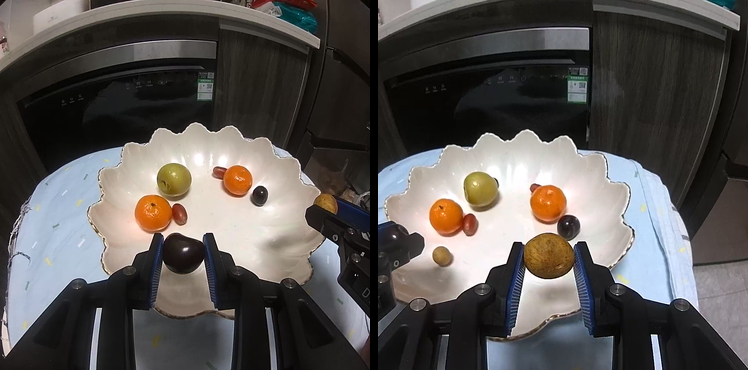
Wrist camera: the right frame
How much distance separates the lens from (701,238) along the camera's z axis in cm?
57.4

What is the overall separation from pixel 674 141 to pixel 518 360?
0.557 metres

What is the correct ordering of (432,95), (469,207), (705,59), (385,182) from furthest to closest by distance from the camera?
(432,95) → (705,59) → (385,182) → (469,207)

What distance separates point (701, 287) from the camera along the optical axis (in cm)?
63.8

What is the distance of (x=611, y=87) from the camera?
17.47 inches

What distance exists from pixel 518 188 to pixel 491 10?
1.251ft

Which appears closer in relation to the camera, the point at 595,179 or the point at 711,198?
the point at 595,179

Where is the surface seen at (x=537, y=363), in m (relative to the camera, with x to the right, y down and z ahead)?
(-0.020, 0.159, 0.148)

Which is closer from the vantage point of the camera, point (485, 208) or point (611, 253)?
point (611, 253)

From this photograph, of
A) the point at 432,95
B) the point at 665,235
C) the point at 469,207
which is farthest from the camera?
the point at 432,95

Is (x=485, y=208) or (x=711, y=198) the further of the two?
(x=711, y=198)

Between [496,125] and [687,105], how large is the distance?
47.9 cm

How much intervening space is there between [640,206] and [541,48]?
1.190 ft

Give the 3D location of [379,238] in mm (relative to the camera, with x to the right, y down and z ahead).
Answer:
(-142, 41, 122)

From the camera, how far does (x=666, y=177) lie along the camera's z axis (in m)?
0.587

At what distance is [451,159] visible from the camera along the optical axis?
29.1 centimetres

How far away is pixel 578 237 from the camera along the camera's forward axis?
0.806 ft

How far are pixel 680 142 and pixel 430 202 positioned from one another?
56.4 centimetres

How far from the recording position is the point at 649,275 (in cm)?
21.3

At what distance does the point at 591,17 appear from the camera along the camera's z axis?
343 mm

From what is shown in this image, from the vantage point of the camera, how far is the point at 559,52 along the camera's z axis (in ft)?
1.309

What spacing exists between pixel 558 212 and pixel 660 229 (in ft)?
0.434

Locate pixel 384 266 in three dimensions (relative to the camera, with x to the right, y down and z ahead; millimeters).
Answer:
(-105, 48, 91)
